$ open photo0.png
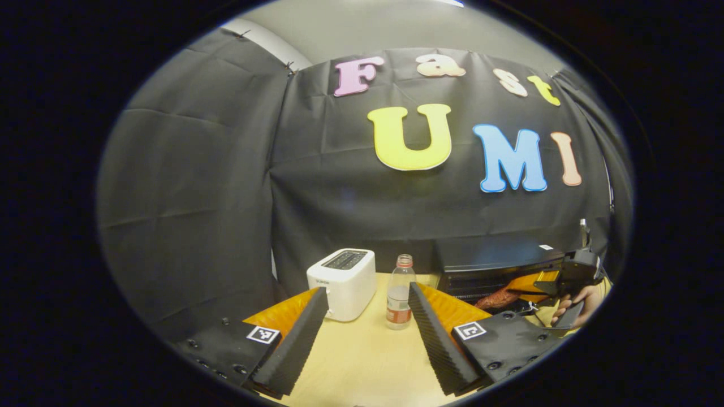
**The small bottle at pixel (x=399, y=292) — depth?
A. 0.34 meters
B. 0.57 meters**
A

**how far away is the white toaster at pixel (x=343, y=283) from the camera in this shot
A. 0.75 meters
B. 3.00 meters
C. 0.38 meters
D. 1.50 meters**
C

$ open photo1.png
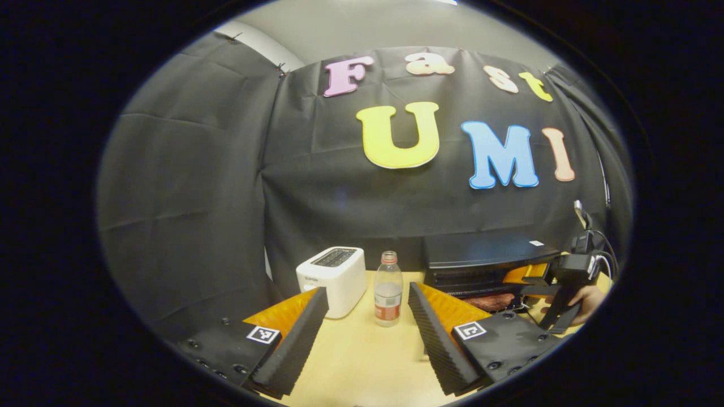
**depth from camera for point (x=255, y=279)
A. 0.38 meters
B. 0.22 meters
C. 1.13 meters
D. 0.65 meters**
D

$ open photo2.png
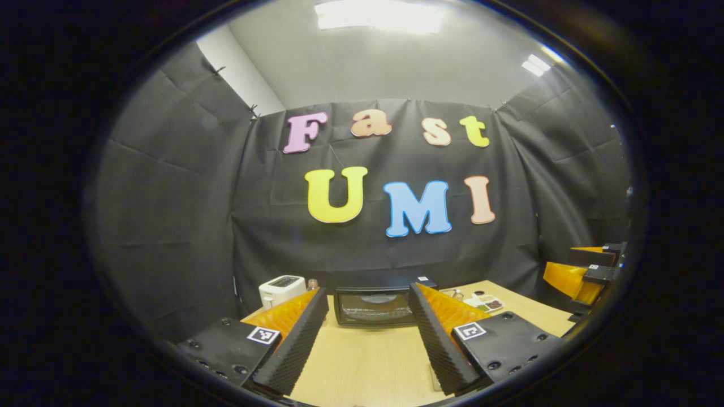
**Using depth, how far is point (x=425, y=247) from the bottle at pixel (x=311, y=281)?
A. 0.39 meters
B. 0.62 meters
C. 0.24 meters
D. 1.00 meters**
B

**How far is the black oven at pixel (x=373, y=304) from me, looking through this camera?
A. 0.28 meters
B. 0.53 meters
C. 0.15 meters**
B

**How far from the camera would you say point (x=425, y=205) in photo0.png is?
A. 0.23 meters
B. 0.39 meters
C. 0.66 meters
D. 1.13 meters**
C

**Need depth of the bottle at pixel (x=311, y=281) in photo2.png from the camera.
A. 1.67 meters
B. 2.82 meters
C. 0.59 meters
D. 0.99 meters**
C

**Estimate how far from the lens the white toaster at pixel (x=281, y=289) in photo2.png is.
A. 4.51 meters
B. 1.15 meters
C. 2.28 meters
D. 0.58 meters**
D

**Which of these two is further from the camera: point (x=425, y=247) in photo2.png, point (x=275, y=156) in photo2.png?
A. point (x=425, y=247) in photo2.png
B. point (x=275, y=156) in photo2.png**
B

